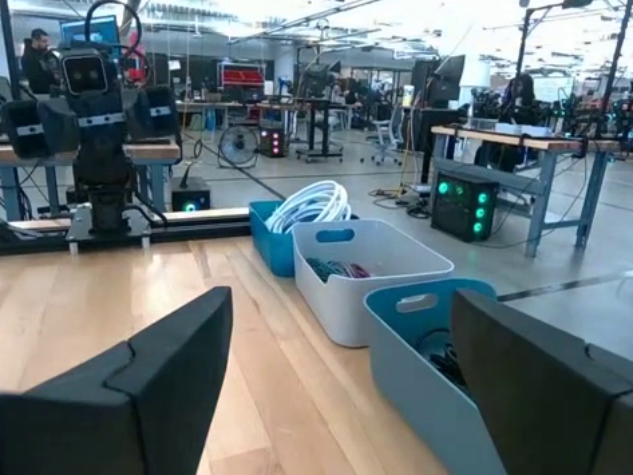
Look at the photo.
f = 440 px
**Question:** How far is it from the fingertips to the blue bin at (408, 308)?
(1) 12.8 inches (2) 26.8 inches (3) 2.9 inches (4) 6.1 inches
**Answer:** (1)

